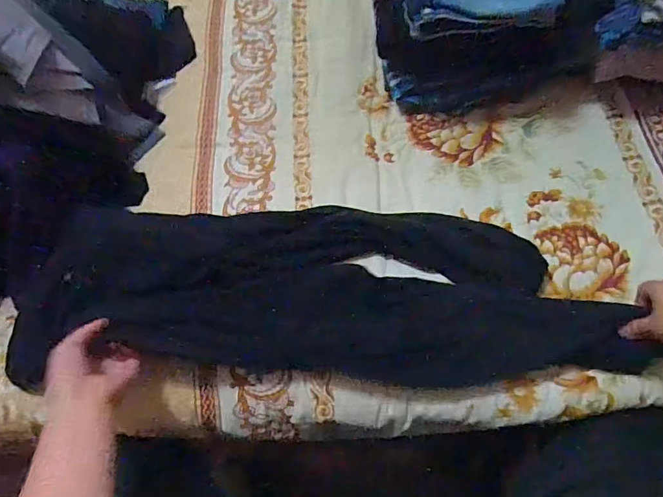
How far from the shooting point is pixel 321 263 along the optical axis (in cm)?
57.8

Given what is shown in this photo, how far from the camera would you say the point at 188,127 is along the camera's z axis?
711 millimetres

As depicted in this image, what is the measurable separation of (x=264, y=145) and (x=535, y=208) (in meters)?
0.392

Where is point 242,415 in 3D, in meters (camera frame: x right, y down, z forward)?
(-0.105, 0.197, 0.554)

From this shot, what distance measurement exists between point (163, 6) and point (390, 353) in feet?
2.249

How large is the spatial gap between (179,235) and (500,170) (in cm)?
44.4

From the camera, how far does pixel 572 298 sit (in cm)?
55.9

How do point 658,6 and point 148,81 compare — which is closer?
point 658,6

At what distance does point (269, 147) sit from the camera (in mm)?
689

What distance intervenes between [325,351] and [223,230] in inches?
7.69

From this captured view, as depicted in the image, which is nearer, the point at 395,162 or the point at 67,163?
the point at 67,163

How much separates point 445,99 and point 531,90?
12.2 centimetres

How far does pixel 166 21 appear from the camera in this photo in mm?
778

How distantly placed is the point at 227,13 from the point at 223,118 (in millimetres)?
218

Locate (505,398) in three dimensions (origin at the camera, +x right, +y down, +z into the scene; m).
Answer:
(0.203, 0.175, 0.533)

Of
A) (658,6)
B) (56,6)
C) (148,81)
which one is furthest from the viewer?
(148,81)

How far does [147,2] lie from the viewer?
0.780 metres

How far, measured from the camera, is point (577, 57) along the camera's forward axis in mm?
619

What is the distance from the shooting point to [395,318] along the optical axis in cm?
57.1

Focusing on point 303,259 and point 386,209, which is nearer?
point 303,259

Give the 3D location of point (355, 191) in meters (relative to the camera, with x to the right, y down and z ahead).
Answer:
(0.034, -0.080, 0.651)

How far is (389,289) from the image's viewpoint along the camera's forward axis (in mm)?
578

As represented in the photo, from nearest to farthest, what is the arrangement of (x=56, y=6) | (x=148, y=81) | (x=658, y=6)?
(x=658, y=6) → (x=56, y=6) → (x=148, y=81)
